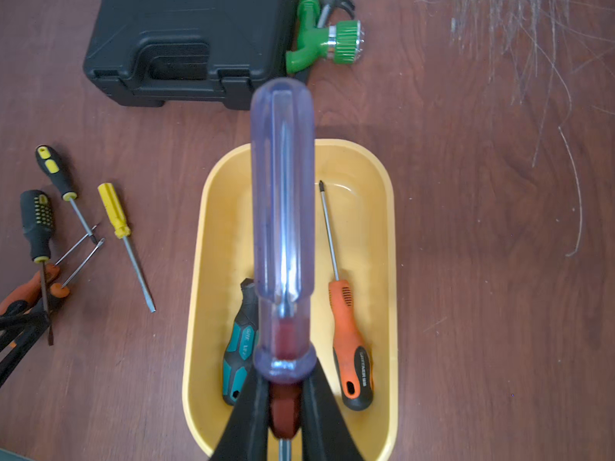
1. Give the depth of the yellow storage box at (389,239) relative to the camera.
Roughly 208 millimeters.
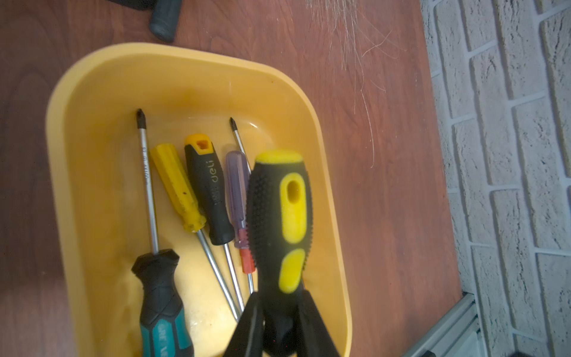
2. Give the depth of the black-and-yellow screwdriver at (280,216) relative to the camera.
Roughly 57 millimeters.
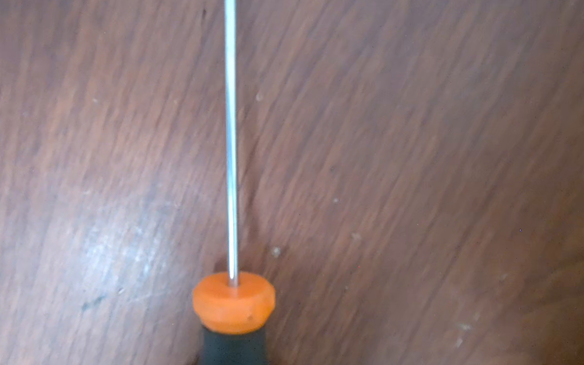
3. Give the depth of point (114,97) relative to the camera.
Roughly 74 millimeters.
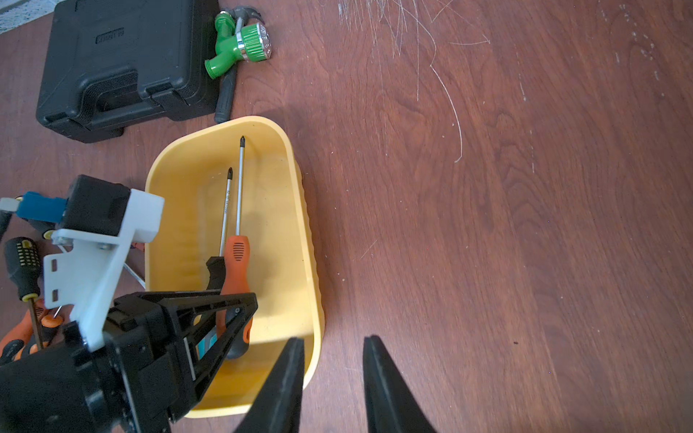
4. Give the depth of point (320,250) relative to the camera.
Roughly 275 millimeters.
